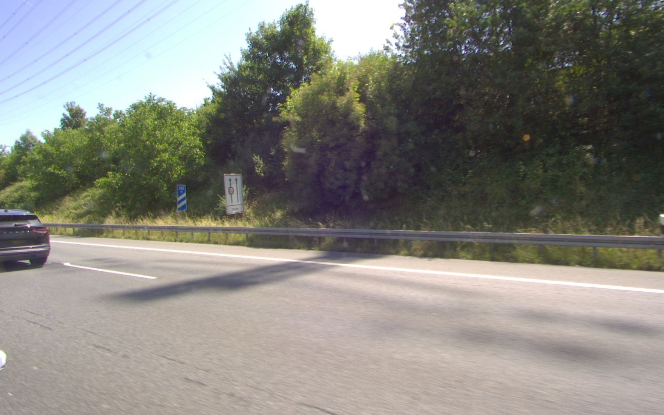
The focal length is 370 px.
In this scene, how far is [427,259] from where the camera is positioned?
11.5 meters

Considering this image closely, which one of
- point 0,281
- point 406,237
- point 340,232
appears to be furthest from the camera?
point 340,232

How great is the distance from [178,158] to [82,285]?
20.6m

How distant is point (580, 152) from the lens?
51.8 feet

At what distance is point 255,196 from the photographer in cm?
2397

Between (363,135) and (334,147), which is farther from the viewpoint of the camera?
(334,147)

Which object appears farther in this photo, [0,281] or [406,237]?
[406,237]

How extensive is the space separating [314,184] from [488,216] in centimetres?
836

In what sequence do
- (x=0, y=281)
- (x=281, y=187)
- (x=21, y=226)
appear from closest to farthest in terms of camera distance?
(x=0, y=281) < (x=21, y=226) < (x=281, y=187)

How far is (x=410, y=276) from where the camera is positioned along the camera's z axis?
861cm

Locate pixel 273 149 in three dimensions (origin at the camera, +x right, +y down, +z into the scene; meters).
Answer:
(-3.88, -3.71, 24.86)

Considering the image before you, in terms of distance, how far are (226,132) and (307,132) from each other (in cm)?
1400

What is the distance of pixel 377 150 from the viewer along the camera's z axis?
17438 millimetres

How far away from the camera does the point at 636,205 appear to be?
1282 cm

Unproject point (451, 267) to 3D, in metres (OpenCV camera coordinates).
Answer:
(3.19, 1.54, 9.87)

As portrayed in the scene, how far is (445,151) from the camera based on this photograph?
1879 centimetres

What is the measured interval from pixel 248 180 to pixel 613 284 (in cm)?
2284

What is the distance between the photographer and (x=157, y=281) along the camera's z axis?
8.07 m

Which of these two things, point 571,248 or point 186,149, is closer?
point 571,248

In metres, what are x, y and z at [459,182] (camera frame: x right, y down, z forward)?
(6.12, -1.12, 17.67)

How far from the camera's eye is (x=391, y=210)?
1822cm

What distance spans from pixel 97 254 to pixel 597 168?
19.9 meters

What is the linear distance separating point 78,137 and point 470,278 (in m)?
46.9
